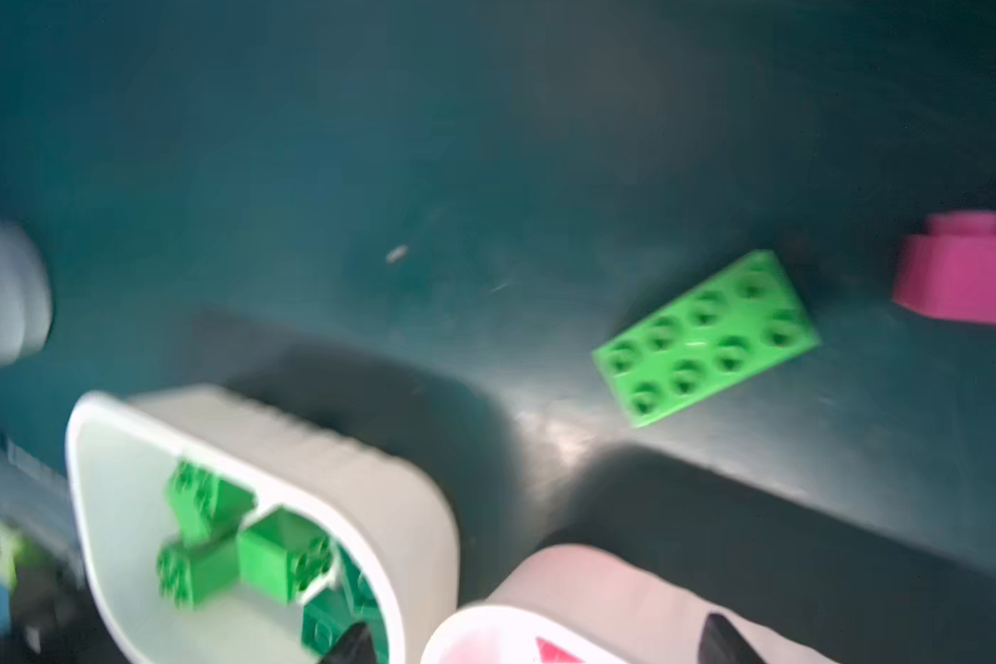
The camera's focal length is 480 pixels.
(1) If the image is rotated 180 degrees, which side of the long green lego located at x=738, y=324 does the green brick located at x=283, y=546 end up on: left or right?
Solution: right
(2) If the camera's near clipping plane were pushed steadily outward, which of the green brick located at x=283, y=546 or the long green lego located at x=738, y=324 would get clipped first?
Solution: the long green lego
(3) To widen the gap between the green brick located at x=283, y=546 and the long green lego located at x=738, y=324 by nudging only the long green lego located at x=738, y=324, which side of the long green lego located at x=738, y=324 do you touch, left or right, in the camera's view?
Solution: left
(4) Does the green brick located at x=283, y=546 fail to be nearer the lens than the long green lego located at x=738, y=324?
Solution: yes
